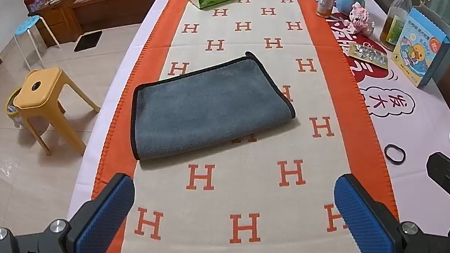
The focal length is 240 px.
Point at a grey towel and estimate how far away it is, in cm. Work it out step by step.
Pixel: (208, 107)
Edges: (130, 131), (276, 86)
Span in the image = sqrt((276 - 130)^2 + (131 - 86)^2) = 153 px
Actual span: about 29.7 cm
Distance from the camera = focal length * actual span / span in the image = 240 * 29.7 / 153 = 46.6 cm
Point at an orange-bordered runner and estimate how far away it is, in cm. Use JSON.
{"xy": [253, 194], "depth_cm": 36.0}
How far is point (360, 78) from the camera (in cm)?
51.5
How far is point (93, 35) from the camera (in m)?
2.055
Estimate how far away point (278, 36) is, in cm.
61.9
